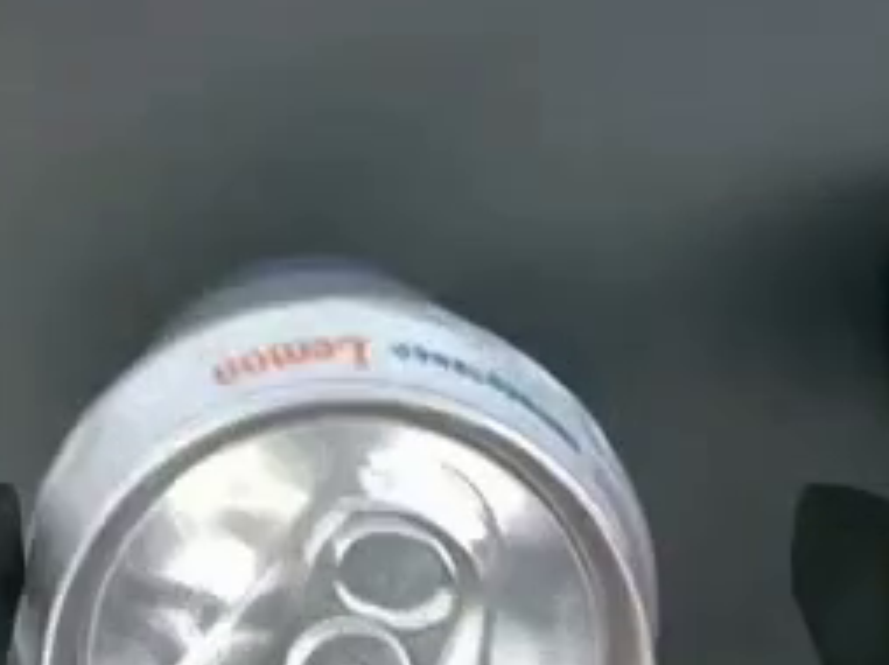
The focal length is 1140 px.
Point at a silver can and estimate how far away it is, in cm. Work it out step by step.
Location: (341, 624)
Edge pixels: (29, 610), (656, 610)
Span in pixels = 656 - 29 = 627 px
True span ~ 5.7 cm
Depth = focal length * true span / span in pixels = 1140 * 5.7 / 627 = 10.4 cm
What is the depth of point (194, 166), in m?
0.22
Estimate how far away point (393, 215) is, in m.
0.22
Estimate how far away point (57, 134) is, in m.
0.22
